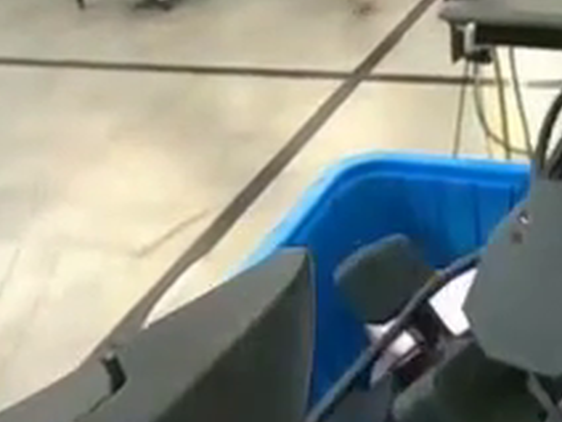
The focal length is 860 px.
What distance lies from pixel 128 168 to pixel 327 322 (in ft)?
8.316

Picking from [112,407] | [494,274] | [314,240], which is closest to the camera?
[112,407]

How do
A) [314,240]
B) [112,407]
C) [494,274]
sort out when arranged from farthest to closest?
[314,240]
[494,274]
[112,407]

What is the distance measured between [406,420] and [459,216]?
34.0 centimetres

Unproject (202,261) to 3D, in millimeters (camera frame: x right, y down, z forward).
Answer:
(-210, 140, 2585)

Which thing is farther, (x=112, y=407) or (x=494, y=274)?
(x=494, y=274)

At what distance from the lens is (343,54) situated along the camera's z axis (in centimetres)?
368.8

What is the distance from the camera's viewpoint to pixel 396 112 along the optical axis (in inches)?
123.51

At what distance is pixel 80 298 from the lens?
8.359 ft

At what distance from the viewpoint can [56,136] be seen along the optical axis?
348.3 centimetres

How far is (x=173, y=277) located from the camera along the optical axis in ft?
8.330

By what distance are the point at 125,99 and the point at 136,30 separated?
791 mm

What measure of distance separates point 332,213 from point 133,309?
5.973ft

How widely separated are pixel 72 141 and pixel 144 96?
1.270 feet

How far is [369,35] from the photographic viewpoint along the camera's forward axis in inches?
150.00

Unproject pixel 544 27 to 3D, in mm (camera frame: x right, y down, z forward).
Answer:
(341, -237, 1063)

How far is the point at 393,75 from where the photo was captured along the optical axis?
3399 millimetres

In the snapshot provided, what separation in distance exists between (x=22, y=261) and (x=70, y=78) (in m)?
1.406

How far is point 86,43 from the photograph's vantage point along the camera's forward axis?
14.100ft

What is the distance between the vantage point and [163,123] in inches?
134.12

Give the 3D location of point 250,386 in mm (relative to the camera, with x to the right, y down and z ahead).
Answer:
(-2, 16, 85)
